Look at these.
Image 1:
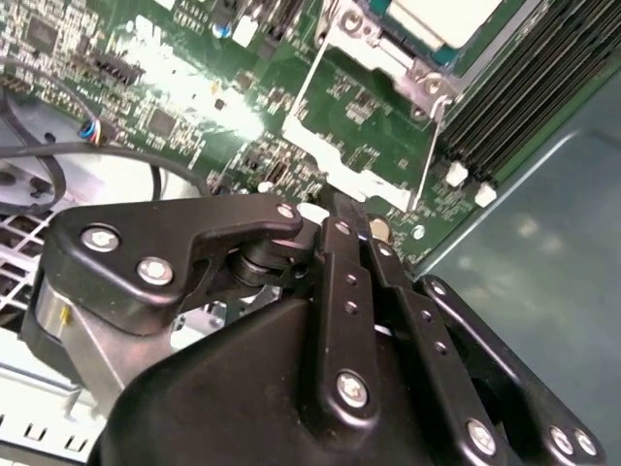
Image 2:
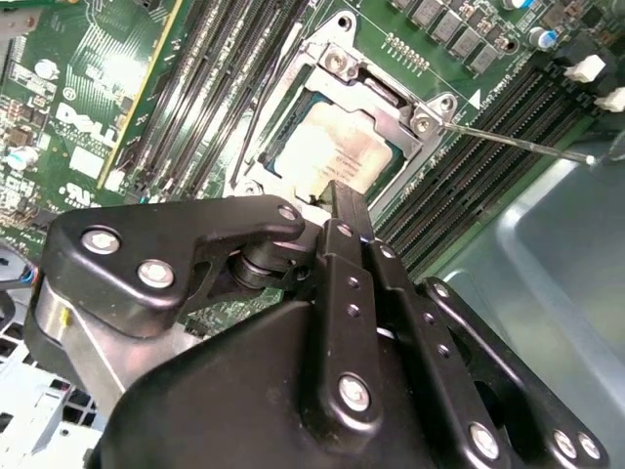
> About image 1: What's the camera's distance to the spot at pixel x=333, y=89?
Around 17.8 cm.
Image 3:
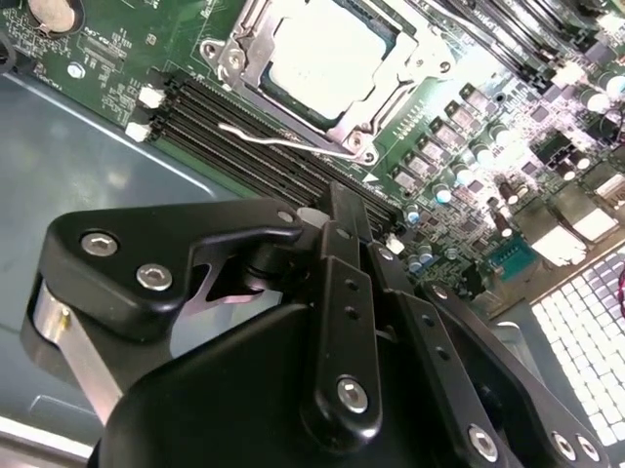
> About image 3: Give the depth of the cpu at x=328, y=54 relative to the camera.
Around 17.1 cm.
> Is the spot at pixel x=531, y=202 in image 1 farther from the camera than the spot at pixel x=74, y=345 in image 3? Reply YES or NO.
YES.
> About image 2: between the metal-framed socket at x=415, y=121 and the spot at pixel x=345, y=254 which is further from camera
The metal-framed socket at x=415, y=121.
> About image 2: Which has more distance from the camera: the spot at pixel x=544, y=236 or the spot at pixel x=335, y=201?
The spot at pixel x=544, y=236.
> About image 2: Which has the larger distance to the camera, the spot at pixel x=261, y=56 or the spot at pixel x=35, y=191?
The spot at pixel x=35, y=191.
